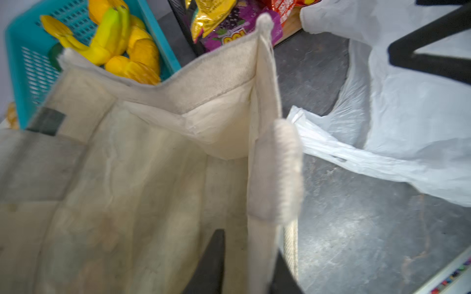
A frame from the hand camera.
**left or right: the white plastic bag seen at (x=399, y=114) position relative to gripper in the image?**
right

**To get to the purple snack pack seen at (x=238, y=25) in this view, which way must the white plastic bag seen at (x=399, y=114) slide, left or right?**
left

**Regarding the picture, is the purple snack pack seen at (x=238, y=25) down or up from the white plastic bag seen at (x=399, y=114)?**
up

